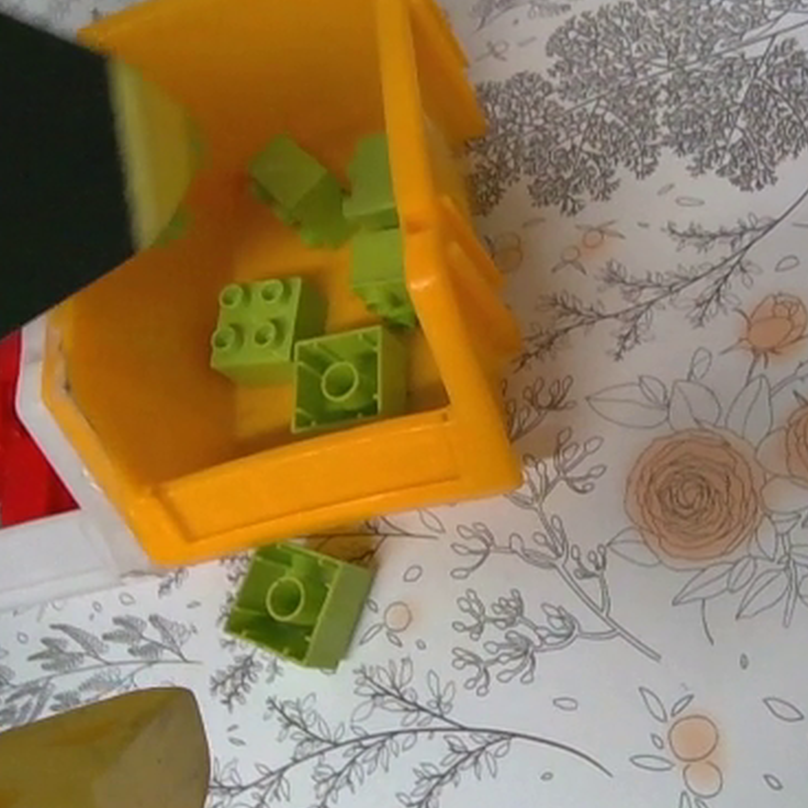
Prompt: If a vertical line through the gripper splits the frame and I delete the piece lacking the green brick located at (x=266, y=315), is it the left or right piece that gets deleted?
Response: Right

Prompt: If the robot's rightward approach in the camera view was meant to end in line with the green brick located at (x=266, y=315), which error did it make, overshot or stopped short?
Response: Overshot

